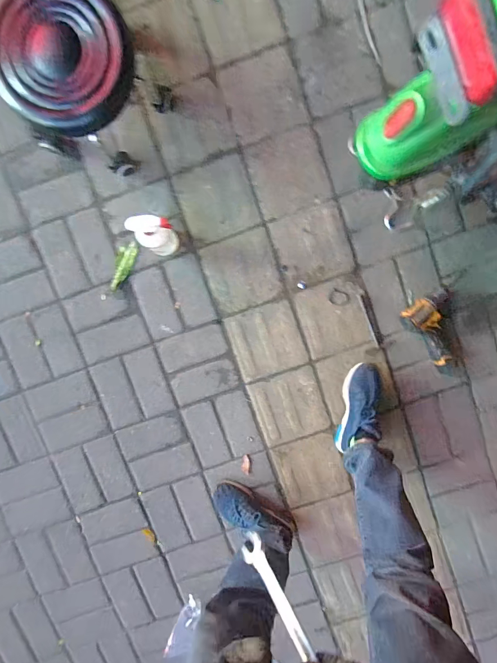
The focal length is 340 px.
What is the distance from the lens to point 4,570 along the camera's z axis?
978 millimetres

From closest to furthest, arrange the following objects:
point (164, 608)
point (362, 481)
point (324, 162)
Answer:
point (362, 481) < point (324, 162) < point (164, 608)

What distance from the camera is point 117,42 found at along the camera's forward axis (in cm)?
73.2

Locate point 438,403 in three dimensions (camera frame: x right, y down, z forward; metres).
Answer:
(0.535, 0.204, 0.932)

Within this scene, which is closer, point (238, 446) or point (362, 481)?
point (362, 481)

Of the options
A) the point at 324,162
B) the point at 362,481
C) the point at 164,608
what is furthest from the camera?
the point at 164,608

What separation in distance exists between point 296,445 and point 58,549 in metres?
0.766

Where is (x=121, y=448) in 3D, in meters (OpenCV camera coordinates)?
(-0.361, 0.337, 0.953)

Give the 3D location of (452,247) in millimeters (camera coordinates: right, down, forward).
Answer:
(549, -221, 913)

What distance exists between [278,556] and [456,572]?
607 mm

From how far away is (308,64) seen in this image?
0.891 meters

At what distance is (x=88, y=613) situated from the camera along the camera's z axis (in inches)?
39.10

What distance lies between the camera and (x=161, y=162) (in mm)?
957

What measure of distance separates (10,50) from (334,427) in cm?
113.6

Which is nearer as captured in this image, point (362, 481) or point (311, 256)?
point (362, 481)

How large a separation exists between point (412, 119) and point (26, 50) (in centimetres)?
77.6

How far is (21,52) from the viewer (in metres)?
0.731

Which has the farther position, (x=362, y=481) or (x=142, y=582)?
(x=142, y=582)

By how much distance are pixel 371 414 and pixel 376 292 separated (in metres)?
0.329

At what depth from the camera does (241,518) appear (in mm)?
903

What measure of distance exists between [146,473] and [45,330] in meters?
0.493

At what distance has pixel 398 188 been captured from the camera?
900 mm

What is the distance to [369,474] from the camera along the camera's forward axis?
71.7 centimetres
